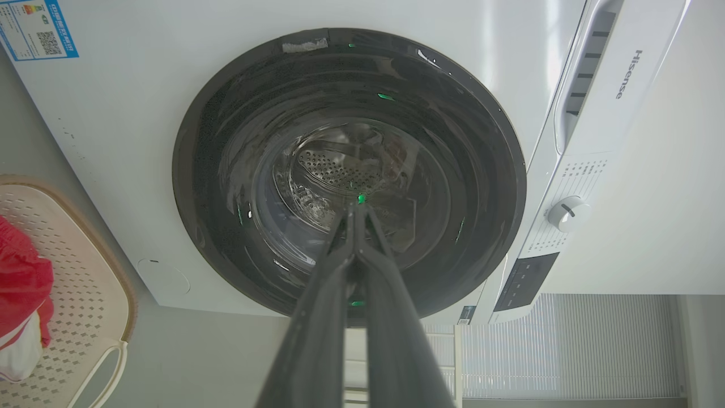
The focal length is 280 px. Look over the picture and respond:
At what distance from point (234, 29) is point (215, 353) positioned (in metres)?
0.970

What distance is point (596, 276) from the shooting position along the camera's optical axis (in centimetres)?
66.6

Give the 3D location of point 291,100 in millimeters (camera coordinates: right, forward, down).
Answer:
(-82, 329, -113)

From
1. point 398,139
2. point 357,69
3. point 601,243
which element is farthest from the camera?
point 601,243

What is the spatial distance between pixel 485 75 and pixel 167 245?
0.593 metres

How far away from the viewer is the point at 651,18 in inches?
11.65

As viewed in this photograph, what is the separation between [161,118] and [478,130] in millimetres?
417

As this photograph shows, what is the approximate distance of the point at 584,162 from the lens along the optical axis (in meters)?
0.402

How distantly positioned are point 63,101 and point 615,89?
2.465ft

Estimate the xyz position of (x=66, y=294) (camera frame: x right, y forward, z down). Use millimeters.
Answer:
(-451, 400, 151)

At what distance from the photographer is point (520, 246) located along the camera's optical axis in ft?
1.610

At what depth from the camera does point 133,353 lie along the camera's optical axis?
1.908ft

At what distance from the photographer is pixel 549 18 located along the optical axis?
0.290m

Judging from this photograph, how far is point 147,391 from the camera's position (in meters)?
0.617

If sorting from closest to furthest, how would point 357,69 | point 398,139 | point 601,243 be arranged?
point 357,69 < point 398,139 < point 601,243

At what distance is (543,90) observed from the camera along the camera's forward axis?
33.9 centimetres

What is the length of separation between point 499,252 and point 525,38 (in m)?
0.292

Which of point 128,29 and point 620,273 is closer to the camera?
point 128,29

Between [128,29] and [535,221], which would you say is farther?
[535,221]

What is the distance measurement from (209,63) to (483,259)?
0.469 metres

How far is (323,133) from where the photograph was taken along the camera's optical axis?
393 mm

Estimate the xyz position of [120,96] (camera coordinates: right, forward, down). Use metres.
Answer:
(-0.324, 0.362, -0.134)

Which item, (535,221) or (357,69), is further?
(535,221)
